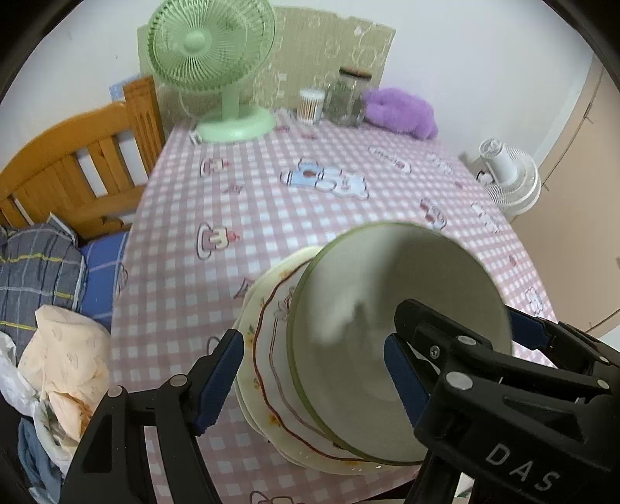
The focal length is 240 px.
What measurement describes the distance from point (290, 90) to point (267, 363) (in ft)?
1.92

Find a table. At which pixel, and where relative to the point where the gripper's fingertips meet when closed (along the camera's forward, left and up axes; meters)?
(271, 217), offset (0.162, 0.051, 0.102)

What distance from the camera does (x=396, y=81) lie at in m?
0.46

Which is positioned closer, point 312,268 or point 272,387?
point 312,268

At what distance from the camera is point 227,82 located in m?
0.27

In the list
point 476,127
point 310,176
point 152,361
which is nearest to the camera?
point 152,361

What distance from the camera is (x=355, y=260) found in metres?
0.13

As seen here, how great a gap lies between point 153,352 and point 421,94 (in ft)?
2.67

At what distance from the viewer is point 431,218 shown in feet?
1.12

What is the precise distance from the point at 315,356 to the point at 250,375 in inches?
2.97

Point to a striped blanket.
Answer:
(35, 271)

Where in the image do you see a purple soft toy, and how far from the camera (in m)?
(403, 113), 0.462 m

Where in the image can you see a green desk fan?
(217, 70)

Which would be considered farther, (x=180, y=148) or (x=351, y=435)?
(x=180, y=148)

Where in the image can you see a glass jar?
(347,97)

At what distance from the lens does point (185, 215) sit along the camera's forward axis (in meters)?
0.28

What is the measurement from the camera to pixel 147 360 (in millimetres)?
180

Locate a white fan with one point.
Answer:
(512,182)

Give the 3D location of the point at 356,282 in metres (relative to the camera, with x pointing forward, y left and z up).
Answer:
(0.128, -0.024, -0.006)

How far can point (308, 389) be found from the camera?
89 mm

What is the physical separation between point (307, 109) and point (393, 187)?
0.26 m

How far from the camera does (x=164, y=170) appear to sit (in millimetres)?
319

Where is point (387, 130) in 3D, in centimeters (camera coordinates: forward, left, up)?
(50.4, -18.9, 35.5)
